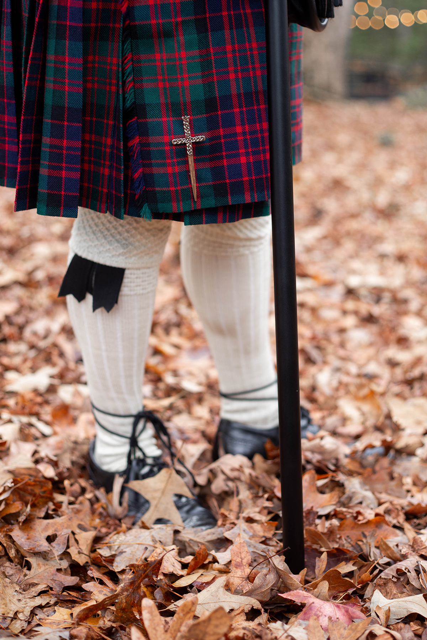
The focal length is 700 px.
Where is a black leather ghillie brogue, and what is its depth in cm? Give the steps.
Location: (145, 472)
Edge pixels: (94, 407), (199, 527)
Apparent span = sqrt((199 - 94)**2 + (527 - 407)**2) = 159 px
Real span ~ 23.1 cm
Depth = focal length * real span / apparent span = 700 * 23.1 / 159 = 101.7 cm
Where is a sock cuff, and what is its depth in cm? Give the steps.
Location: (119, 240)
Edge pixels: (72, 233), (164, 245)
Apparent span = sqrt((164 - 72)**2 + (245 - 233)**2) = 93 px
Real span ~ 12.1 cm
Depth = focal length * real span / apparent span = 700 * 12.1 / 93 = 91.1 cm
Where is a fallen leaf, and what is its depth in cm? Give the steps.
Location: (125, 595)
Edge pixels: (77, 622), (162, 560)
Apparent span = sqrt((162 - 77)**2 + (622 - 560)**2) = 105 px
Real span ~ 12.0 cm
Depth = focal length * real span / apparent span = 700 * 12.0 / 105 = 80.0 cm
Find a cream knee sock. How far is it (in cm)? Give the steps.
Location: (118, 327)
Edge pixels: (116, 471), (118, 221)
Apparent span = sqrt((118 - 116)**2 + (471 - 221)**2) = 250 px
Real span ~ 34.0 cm
Depth = focal length * real span / apparent span = 700 * 34.0 / 250 = 95.2 cm
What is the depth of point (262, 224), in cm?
101.2
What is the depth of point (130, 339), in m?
0.96
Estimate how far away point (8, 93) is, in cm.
86.2
